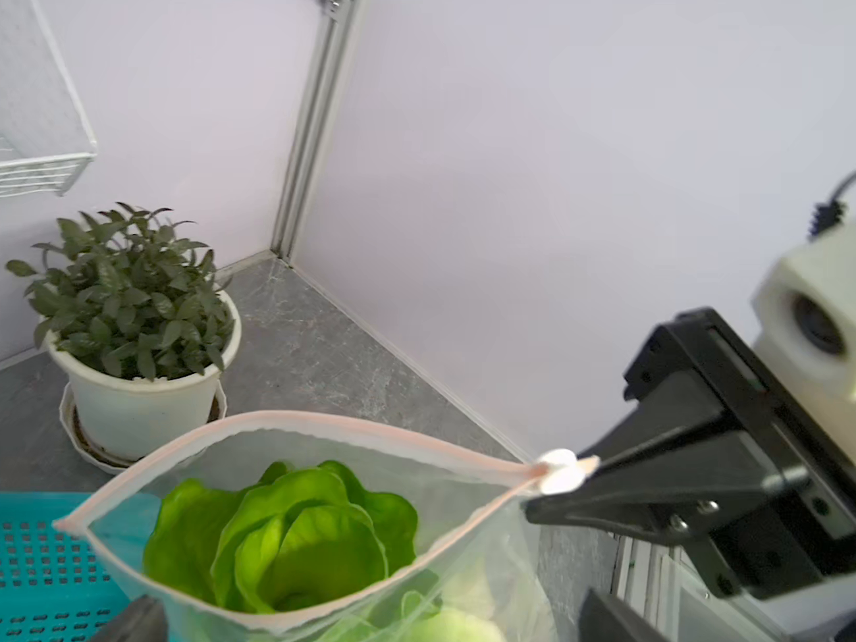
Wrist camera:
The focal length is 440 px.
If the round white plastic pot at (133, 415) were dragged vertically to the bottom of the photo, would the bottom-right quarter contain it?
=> no
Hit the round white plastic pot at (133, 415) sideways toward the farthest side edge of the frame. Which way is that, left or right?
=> right
